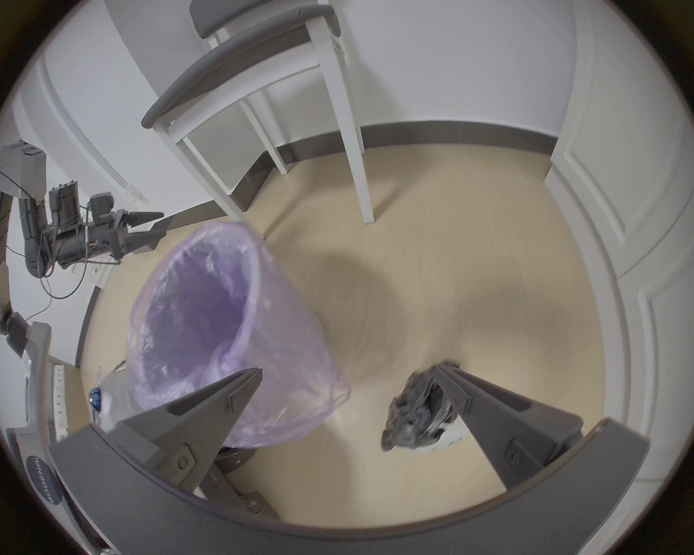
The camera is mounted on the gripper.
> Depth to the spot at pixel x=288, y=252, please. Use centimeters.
It's about 48.4 cm away.
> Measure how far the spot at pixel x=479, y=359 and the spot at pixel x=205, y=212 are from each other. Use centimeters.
About 102.7 cm, straight-line.
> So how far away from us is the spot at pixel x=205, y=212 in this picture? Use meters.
It's roughly 0.670 m from the lens.
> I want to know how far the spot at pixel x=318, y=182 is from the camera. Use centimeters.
60.1 cm from the camera.
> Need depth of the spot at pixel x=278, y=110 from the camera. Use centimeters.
Estimated at 52.3 cm.
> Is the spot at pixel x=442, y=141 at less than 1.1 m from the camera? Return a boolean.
true
